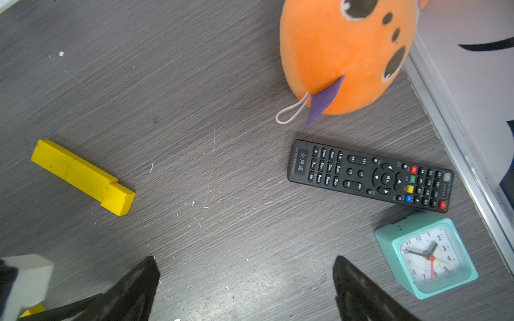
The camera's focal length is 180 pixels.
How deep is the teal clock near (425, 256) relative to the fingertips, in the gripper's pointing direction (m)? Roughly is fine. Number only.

0.06

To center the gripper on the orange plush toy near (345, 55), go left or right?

right

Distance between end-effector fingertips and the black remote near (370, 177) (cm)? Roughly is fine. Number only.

17

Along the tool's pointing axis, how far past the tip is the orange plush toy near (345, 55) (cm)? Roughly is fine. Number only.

9

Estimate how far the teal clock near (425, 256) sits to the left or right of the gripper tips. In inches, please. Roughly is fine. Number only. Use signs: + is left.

-7

